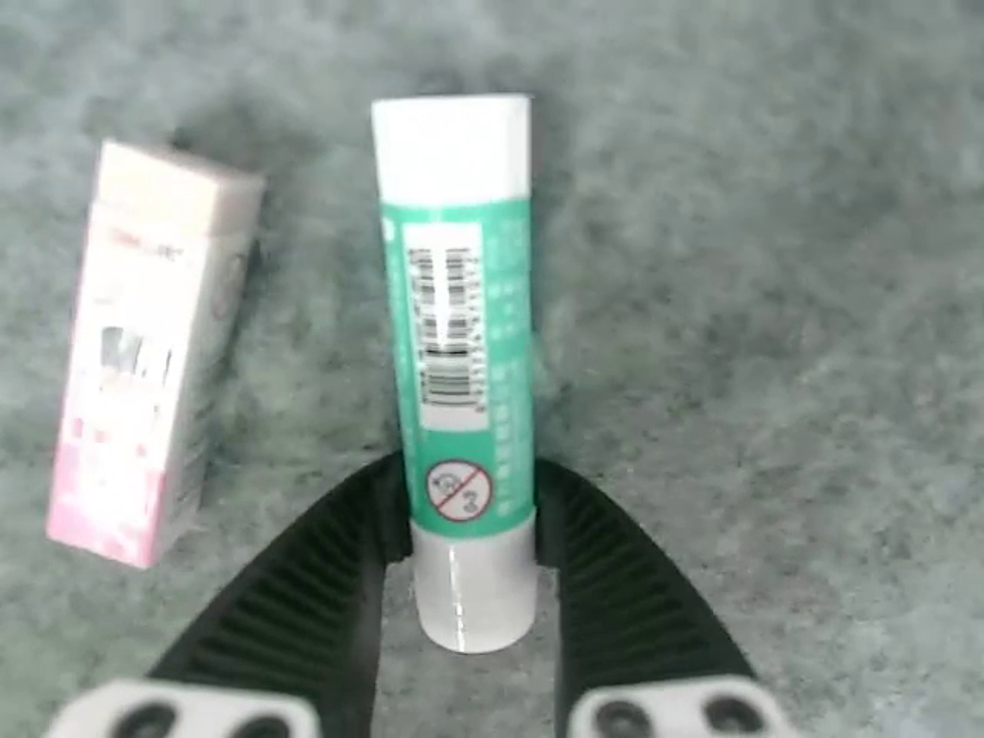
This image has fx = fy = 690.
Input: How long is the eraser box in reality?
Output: Approx. 6.0cm.
